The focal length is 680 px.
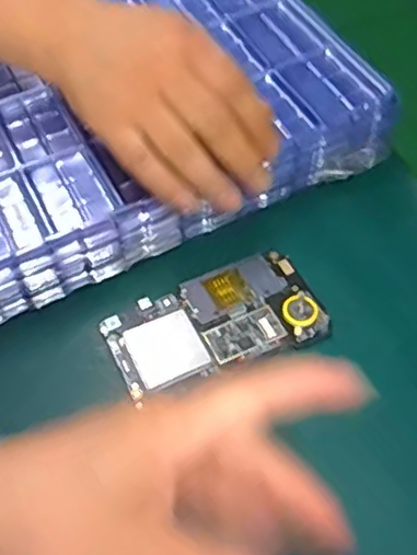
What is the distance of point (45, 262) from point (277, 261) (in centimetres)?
14.7

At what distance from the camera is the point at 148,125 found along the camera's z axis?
38.6cm

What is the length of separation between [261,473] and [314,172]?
0.817ft

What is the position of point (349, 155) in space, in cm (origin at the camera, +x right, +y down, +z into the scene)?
(9.2, -8.1, 46.2)

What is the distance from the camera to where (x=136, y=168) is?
393 mm

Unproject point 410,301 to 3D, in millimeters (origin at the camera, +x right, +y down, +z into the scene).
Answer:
(127, 14, 450)

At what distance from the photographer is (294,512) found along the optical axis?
0.856 ft

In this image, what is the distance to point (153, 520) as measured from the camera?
0.23 meters

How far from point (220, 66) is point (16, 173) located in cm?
14.9

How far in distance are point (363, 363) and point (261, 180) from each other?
136 mm

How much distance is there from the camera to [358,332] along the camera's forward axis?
459 mm

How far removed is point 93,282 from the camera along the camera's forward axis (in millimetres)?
434

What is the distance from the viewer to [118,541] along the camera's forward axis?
23.3 cm

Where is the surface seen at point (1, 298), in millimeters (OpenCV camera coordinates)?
(-125, 12, 400)

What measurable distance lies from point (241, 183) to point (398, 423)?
0.572ft

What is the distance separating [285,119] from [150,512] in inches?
11.73

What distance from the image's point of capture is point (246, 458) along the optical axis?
26.5 centimetres

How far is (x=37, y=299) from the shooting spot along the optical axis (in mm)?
420
